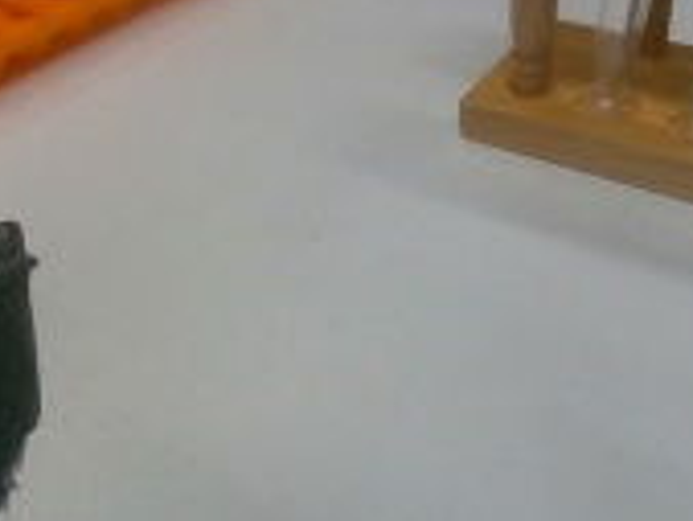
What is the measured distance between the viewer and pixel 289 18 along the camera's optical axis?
0.383 m

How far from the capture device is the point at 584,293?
23.8 cm

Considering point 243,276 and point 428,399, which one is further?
point 243,276

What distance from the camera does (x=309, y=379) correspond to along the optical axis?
22.5 centimetres

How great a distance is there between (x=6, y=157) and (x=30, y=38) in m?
0.065

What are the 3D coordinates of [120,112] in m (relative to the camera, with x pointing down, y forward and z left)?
(-0.056, 0.337, 0.085)

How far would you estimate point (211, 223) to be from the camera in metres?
0.278

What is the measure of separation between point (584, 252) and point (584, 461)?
71 mm

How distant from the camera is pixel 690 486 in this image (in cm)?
19.1

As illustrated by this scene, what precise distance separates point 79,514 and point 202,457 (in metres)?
0.029

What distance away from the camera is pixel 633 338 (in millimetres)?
224

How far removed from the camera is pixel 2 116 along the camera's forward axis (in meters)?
0.344

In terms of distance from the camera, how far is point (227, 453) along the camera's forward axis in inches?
8.34

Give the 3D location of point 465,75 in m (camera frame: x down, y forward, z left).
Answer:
(-0.070, 0.331, -0.045)

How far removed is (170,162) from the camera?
1.008 feet

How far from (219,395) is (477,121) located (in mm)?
127

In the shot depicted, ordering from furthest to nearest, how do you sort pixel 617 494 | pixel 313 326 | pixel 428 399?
pixel 313 326, pixel 428 399, pixel 617 494

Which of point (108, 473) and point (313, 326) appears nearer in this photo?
point (108, 473)

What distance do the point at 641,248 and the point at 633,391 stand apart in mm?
53

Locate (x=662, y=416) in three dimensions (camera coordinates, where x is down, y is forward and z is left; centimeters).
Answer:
(3.6, 20.5, -7.3)

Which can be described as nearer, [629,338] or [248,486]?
[248,486]

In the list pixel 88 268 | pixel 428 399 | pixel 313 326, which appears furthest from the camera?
pixel 88 268

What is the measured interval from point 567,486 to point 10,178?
215 millimetres
